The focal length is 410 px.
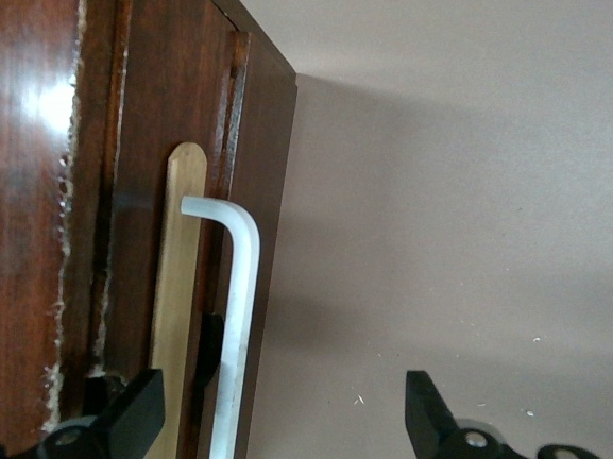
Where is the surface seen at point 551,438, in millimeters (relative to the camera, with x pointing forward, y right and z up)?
(286, 174, -148)

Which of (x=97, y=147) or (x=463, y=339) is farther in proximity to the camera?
(x=463, y=339)

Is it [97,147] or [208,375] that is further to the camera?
[208,375]

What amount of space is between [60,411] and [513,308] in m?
0.274

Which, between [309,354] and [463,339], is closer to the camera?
[463,339]

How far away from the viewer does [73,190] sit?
0.368 feet

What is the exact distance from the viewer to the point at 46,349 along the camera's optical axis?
0.115m

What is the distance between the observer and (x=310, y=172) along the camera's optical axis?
12.19 inches

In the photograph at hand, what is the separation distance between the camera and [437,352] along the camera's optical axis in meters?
0.299

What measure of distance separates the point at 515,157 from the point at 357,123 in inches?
4.38

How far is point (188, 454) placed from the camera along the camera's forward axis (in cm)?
20.8

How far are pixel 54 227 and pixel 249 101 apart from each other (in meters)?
0.123

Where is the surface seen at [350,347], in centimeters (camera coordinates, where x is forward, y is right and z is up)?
(31.2, 3.3, -9.0)

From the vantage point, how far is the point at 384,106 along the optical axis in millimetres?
295

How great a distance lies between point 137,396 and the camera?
129mm

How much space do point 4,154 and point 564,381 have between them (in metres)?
0.337

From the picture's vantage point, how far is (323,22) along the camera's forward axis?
0.298 meters

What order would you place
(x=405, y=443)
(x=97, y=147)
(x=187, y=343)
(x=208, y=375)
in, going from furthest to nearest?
1. (x=405, y=443)
2. (x=208, y=375)
3. (x=187, y=343)
4. (x=97, y=147)

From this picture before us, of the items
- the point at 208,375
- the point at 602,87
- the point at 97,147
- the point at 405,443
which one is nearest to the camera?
the point at 97,147

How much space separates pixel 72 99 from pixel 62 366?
7.5cm

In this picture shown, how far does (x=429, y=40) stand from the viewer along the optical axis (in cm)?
28.5

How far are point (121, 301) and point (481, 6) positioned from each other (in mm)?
286

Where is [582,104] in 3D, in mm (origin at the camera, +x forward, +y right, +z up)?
(268, 182, 82)
